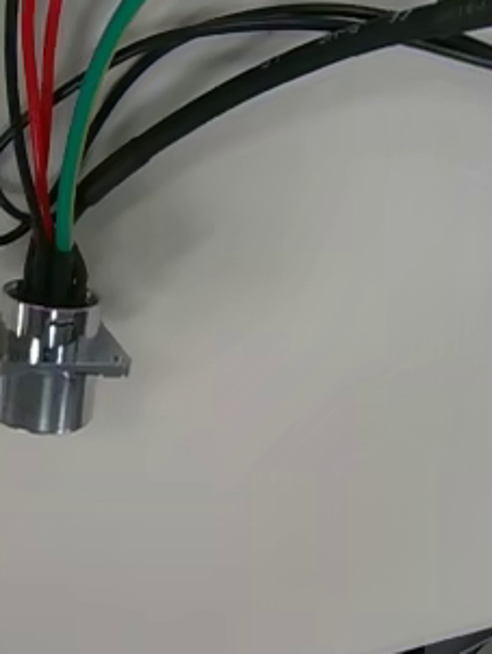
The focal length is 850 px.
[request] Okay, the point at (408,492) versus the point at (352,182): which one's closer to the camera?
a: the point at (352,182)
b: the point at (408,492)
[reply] a
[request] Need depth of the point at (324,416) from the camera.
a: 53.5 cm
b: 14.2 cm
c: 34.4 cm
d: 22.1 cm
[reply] d
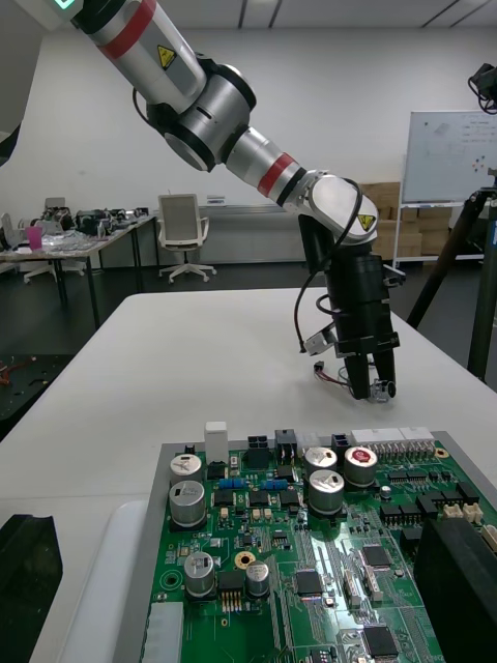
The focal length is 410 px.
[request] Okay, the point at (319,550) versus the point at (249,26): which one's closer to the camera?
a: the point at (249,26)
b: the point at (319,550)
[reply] b
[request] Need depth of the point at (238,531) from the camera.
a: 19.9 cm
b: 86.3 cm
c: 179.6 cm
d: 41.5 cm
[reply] a
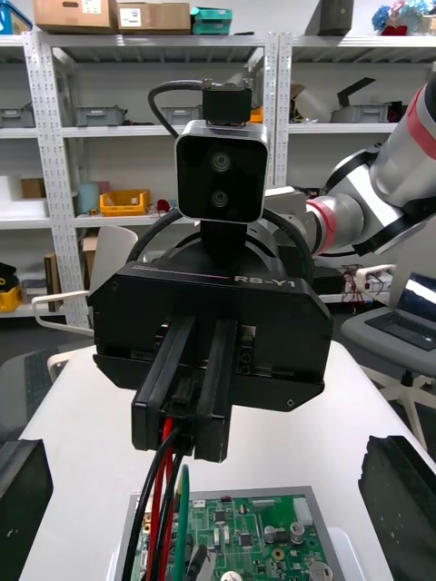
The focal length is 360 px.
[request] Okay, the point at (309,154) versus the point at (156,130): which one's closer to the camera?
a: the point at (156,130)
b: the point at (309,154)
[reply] a
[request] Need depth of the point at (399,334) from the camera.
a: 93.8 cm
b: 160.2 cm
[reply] b
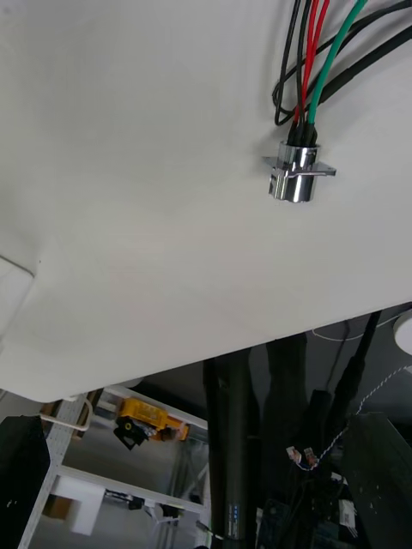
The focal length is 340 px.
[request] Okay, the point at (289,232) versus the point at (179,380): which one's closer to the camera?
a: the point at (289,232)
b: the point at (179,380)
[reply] a
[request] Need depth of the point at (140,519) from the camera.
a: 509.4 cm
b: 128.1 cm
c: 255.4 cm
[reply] c
